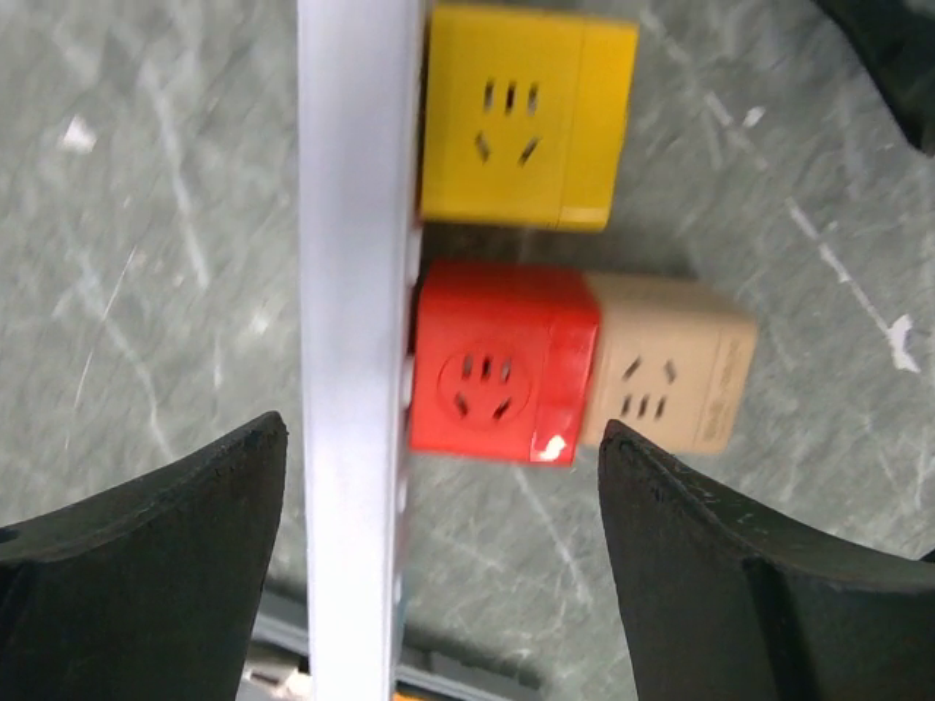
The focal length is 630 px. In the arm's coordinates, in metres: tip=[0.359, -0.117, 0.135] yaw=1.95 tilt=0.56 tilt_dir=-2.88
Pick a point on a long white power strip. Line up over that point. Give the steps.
Long white power strip: at (360, 37)
Spot straight below the gripper: (437, 349)
Offset right in the image ≈ -0.019 m
Offset up in the image ≈ 0.088 m
Image right, in the arm's axes = (cos(yaw), sin(yaw)) = (cos(1.95), sin(1.95)) = (-0.370, 0.929)
Image up, in the arm's axes = (-sin(yaw), cos(yaw)) = (-0.929, -0.370)
Move = offset right × image right + offset up × image up = -0.019 × (-0.370, 0.929) + 0.088 × (-0.929, -0.370) = (-0.075, -0.050) m
Goal = tip + move = (0.359, -0.117) + (-0.075, -0.050) = (0.284, -0.167) m
Distance to move = √((-0.075)² + (-0.050)²) = 0.090 m
Already lined up (within 0.02 m)? 0.090 ≥ 0.02, so no
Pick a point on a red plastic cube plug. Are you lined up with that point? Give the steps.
Red plastic cube plug: at (507, 322)
Spot straight below the gripper: (437, 349)
Offset right in the image ≈ 0.023 m
Offset up in the image ≈ 0.009 m
Image right, in the arm's axes = (cos(yaw), sin(yaw)) = (cos(1.95), sin(1.95)) = (-0.370, 0.929)
Image up, in the arm's axes = (-sin(yaw), cos(yaw)) = (-0.929, -0.370)
Move = offset right × image right + offset up × image up = 0.023 × (-0.370, 0.929) + 0.009 × (-0.929, -0.370) = (-0.017, 0.018) m
Goal = tip + move = (0.359, -0.117) + (-0.017, 0.018) = (0.342, -0.099) m
Distance to move = √((-0.017)² + 0.018²) = 0.025 m
Lined up (within 0.02 m)? 0.025 ≥ 0.02, so no
